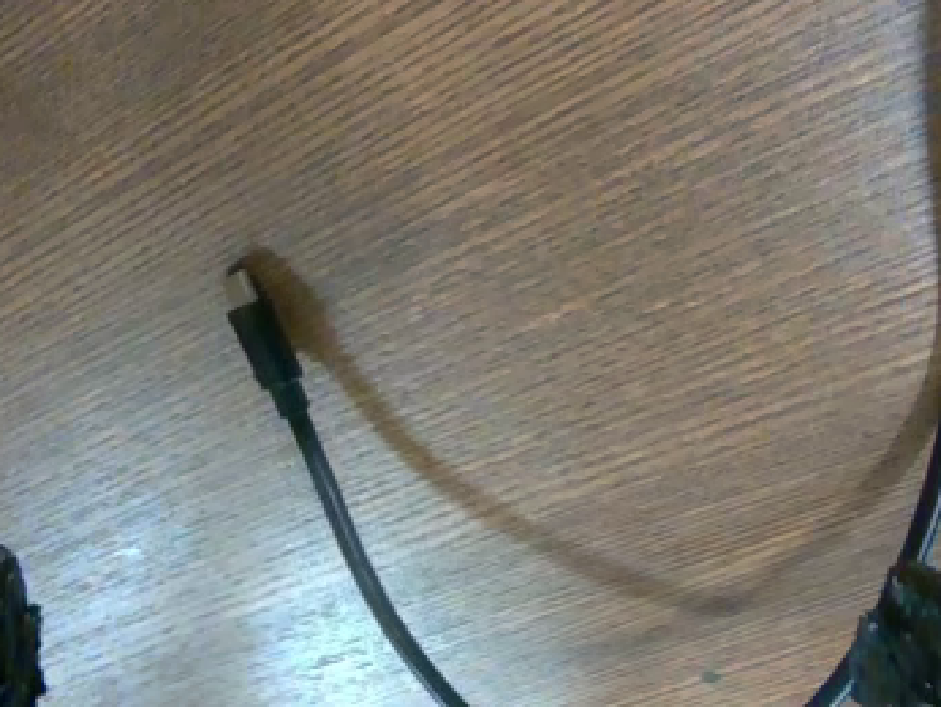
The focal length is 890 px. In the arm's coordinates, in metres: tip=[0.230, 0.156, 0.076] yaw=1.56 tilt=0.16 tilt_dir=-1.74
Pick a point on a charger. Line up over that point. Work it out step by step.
Charger: at (324, 479)
Where the gripper would land: (528, 281)
Error right in the picture: about -0.040 m
Error up in the picture: about -0.042 m
Picture right, in the arm's axes = (cos(yaw), sin(yaw)) = (cos(1.56), sin(1.56)) = (0.011, 1.000)
Picture up, in the arm's axes = (-sin(yaw), cos(yaw)) = (-1.000, 0.011)
Move = error right * picture right + error up * picture up = -0.040 * (0.011, 1.000) + (-0.042) * (-1.000, 0.011) = (0.042, -0.040) m
Goal = tip + move = (0.230, 0.156) + (0.042, -0.040) = (0.272, 0.116) m
Distance to move = sqrt(0.042^2 + (-0.040)^2) = 0.058 m
Lined up before moving (within 0.02 m)? 0.058 >= 0.02, so no
